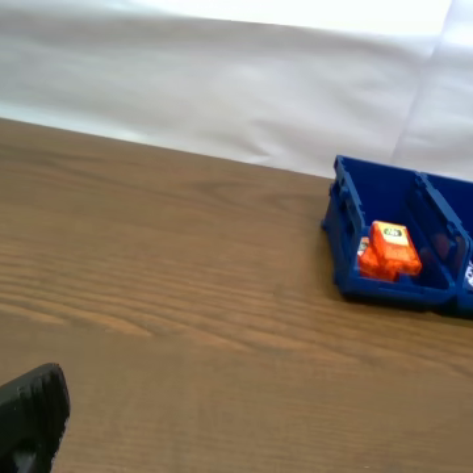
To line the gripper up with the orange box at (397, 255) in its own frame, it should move 4.2 in right and 4.7 in down.
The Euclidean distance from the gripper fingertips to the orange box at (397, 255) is 12.9 in.
